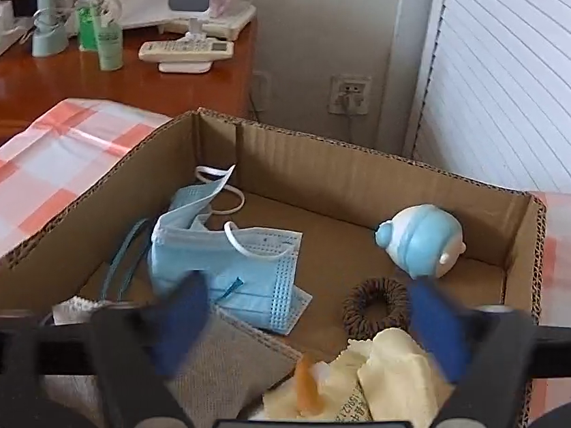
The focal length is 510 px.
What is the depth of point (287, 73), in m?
1.033
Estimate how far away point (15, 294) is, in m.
0.230
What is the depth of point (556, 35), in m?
0.506
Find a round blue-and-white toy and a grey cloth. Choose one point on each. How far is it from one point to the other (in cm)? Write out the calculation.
Round blue-and-white toy: at (422, 238), depth ≈ 29.9 cm
Grey cloth: at (233, 361), depth ≈ 23.3 cm
Gap across the image ≈ 11.7 cm
Depth gap = 29.9 − 23.3 = 6.6 cm
Distance = √(gap across the image² + depth gap²) = √(11.7² + 6.6²) = 13.4 cm
